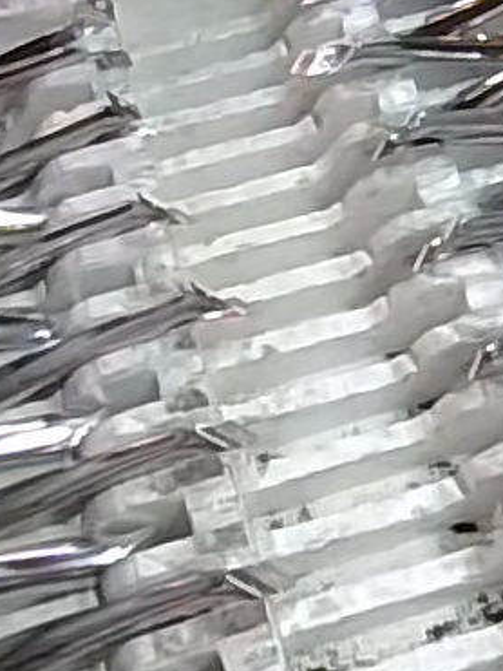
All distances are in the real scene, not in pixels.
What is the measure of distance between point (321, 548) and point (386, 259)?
0.515 ft

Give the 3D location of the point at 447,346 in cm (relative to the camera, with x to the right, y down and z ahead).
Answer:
(10.0, 0.5, 53.0)

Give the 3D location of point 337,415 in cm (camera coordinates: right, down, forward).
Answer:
(4.5, 4.0, 55.3)

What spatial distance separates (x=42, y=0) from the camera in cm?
65.6

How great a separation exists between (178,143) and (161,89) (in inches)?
1.87

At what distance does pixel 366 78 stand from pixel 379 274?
126 mm

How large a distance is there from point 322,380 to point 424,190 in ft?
0.402

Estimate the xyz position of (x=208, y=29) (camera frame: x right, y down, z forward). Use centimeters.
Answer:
(-2.9, -20.8, 67.7)

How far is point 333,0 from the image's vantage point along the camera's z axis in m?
0.635

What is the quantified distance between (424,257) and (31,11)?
314 mm

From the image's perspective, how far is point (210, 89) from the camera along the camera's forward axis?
2.136ft

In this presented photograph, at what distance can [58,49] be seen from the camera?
0.626m

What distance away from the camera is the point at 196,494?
0.504m

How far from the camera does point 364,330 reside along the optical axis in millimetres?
566

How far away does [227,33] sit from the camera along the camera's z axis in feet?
2.214

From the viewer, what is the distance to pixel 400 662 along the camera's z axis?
1.611 ft

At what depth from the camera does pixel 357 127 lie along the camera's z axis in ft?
1.950

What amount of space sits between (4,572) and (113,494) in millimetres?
58
